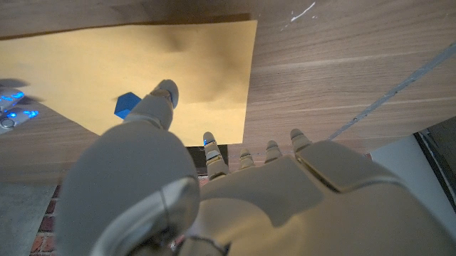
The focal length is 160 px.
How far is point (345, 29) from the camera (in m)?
0.156
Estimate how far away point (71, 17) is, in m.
0.134
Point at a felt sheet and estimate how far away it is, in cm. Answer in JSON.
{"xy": [107, 64], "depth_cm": 17.7}
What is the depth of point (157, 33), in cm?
14.9
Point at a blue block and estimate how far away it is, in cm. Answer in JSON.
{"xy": [126, 105], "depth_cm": 21.7}
